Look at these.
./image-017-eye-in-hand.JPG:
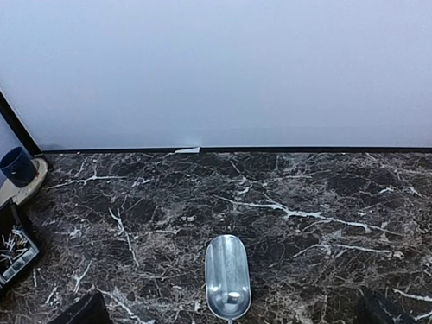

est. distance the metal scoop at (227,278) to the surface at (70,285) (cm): 31.0
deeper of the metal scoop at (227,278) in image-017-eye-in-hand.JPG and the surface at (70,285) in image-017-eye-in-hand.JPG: surface at (70,285) in image-017-eye-in-hand.JPG
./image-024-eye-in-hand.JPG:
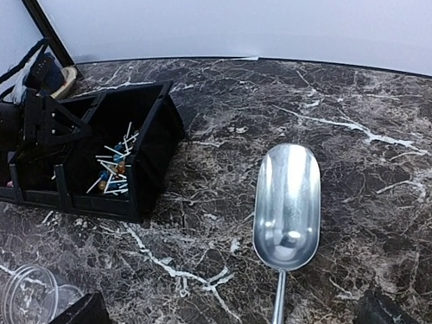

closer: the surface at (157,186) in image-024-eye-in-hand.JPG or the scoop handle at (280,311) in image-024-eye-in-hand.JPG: scoop handle at (280,311) in image-024-eye-in-hand.JPG
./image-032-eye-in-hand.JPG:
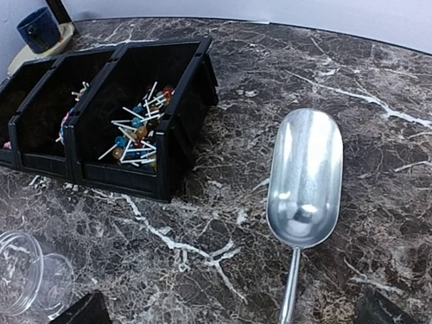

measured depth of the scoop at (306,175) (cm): 22.3
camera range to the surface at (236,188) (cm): 28.8
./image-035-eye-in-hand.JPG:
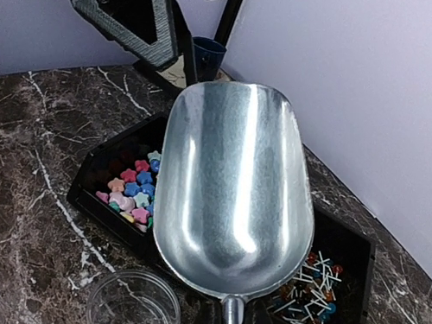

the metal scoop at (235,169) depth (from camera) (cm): 13.3
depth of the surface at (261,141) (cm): 13.8
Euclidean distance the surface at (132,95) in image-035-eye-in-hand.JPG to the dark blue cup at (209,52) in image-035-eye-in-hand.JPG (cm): 19.4
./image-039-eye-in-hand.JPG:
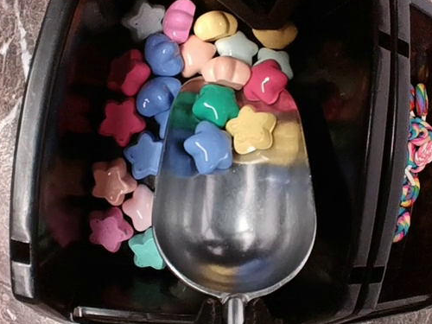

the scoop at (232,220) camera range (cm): 11.7
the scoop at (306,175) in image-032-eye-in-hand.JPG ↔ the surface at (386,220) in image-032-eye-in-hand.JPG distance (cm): 9.3
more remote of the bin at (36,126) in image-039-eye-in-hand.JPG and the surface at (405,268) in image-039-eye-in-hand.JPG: surface at (405,268) in image-039-eye-in-hand.JPG
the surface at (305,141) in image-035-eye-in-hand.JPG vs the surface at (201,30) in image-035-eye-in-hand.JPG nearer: surface at (305,141) in image-035-eye-in-hand.JPG
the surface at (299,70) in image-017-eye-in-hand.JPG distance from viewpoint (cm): 48.2
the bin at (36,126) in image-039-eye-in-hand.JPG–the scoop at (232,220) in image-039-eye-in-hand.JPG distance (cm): 8.0
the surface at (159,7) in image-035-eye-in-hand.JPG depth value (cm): 16.9
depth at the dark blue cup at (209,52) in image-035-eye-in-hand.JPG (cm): 62.9
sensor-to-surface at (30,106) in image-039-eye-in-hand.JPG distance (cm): 7.2
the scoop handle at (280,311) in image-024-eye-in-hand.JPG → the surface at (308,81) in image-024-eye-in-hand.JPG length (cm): 32.9
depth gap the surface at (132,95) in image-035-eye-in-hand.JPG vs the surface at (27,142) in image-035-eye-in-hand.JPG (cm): 18.6
